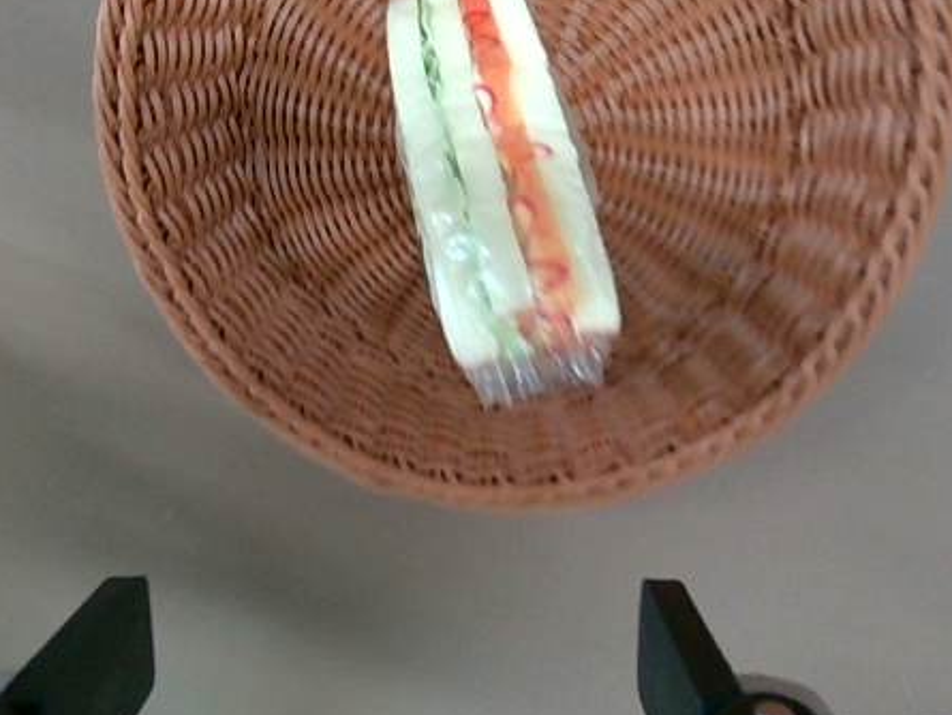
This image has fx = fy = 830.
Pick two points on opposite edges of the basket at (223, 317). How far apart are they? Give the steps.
True span ≈ 29.1 cm
Edge pixels: (101, 154), (950, 154)
Apparent span = 950 - 101 = 849 px
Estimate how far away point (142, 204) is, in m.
0.298
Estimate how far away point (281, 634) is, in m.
0.443
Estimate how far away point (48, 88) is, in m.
0.347
